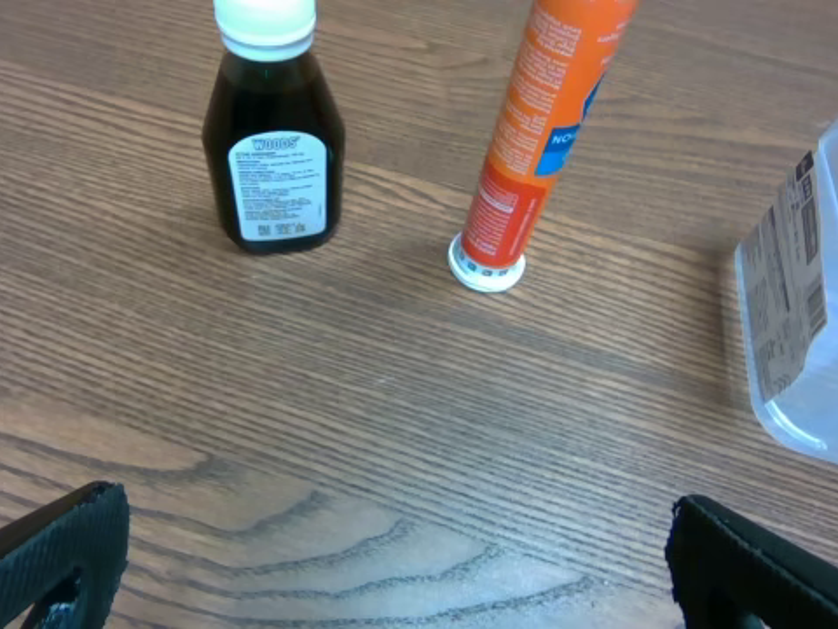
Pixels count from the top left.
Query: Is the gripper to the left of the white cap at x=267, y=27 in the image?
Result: no
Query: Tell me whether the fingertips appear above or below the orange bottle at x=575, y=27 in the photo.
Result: below
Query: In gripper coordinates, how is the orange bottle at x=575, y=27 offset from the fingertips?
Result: right by 4.9cm; up by 7.5cm; forward by 10.1cm
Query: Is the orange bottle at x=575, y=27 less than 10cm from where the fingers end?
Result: no
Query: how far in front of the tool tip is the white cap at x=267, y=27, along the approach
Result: 11.6cm
